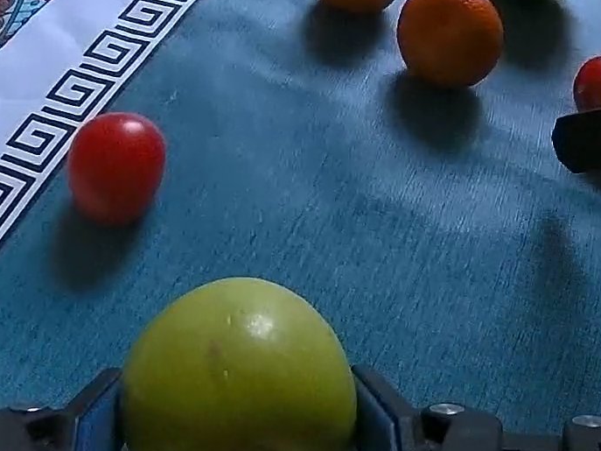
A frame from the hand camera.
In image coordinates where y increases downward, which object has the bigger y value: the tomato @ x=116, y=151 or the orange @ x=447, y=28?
the tomato
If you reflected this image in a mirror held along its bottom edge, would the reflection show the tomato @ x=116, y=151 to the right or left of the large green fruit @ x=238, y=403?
left
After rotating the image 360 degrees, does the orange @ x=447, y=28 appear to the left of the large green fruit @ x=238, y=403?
no
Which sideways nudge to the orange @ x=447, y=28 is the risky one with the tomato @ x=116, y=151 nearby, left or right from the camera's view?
left
